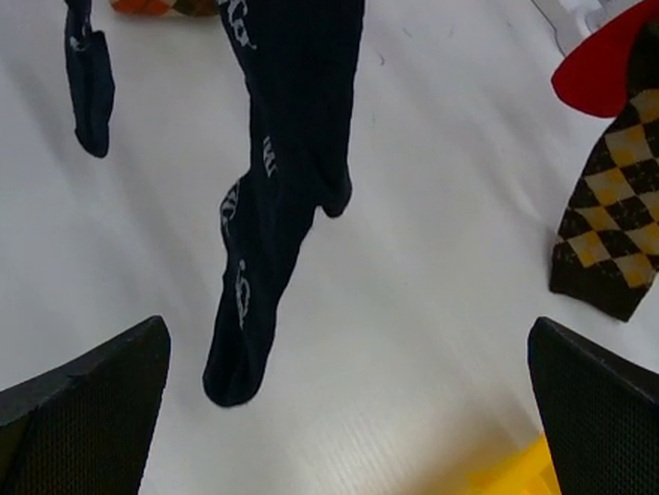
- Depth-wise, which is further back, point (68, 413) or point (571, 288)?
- point (571, 288)
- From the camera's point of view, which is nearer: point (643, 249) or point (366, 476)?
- point (366, 476)
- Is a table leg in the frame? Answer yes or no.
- no
